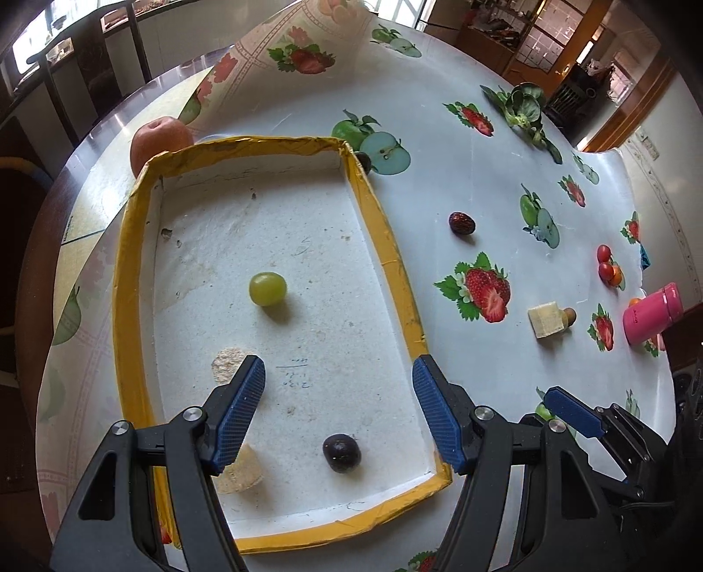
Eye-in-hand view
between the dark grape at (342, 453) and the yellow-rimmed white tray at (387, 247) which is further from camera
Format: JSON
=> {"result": "yellow-rimmed white tray"}
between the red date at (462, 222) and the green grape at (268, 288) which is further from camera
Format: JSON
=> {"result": "red date"}
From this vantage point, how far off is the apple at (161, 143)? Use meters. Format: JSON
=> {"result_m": 0.177}
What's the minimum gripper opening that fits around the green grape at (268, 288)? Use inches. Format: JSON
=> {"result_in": 1.1}
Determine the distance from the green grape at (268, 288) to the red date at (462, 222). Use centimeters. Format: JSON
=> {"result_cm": 19.1}
